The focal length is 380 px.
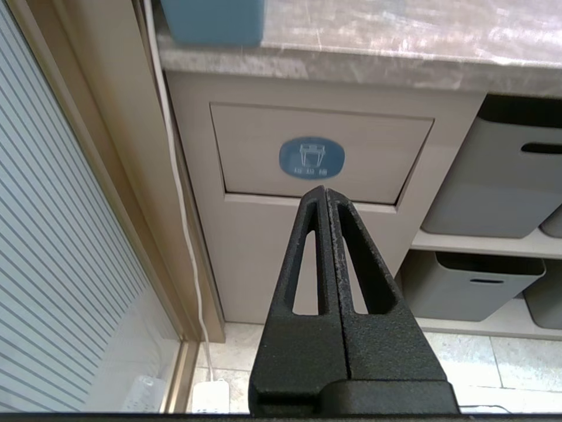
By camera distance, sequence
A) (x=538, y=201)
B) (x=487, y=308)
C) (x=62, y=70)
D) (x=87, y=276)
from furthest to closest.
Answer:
(x=487, y=308), (x=538, y=201), (x=87, y=276), (x=62, y=70)

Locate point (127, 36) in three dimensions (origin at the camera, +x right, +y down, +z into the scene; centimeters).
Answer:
(-15.8, -18.0, 39.6)

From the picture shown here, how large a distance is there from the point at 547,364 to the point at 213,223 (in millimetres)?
1025

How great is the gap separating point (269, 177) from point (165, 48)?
28.2cm

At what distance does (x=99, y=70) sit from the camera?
427 mm

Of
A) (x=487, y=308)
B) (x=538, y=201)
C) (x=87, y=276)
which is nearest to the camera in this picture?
(x=87, y=276)

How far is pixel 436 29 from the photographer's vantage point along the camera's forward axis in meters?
0.437

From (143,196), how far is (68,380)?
0.274 m

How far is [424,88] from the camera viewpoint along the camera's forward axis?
1.536 ft

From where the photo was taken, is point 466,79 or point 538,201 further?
point 538,201

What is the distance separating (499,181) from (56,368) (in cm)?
70.5

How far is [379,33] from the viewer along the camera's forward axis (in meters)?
0.426

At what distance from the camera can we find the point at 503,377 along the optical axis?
1.025m

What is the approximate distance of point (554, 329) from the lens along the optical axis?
106.7 cm

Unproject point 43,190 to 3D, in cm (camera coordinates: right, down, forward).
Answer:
(-25.5, -2.2, 41.3)

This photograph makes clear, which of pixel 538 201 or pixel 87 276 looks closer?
pixel 87 276

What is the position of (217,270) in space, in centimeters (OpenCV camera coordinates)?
(-15.2, 14.2, 91.0)

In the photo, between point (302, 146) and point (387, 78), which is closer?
point (387, 78)

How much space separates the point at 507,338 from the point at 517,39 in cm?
96.7

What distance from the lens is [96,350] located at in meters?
0.559

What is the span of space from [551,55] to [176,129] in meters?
0.470

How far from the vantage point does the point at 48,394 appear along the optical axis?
1.478 ft

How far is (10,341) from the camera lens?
38.2 centimetres
